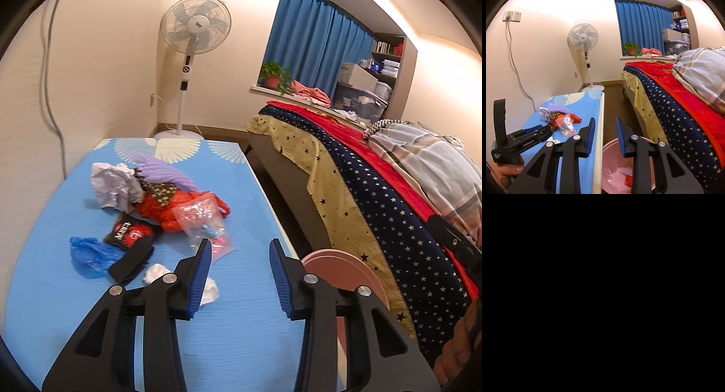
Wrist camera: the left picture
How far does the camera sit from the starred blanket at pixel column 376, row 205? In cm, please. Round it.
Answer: Around 35 cm
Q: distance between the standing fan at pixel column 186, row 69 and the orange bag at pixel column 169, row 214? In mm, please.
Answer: Around 1179 mm
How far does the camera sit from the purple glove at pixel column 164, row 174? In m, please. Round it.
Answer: Around 0.25 m
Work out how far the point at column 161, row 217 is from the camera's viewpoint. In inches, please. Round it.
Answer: Around 10 in
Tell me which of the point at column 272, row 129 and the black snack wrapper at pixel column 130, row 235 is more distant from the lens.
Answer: The point at column 272, row 129
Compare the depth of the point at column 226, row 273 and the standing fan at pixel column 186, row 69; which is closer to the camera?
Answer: The point at column 226, row 273
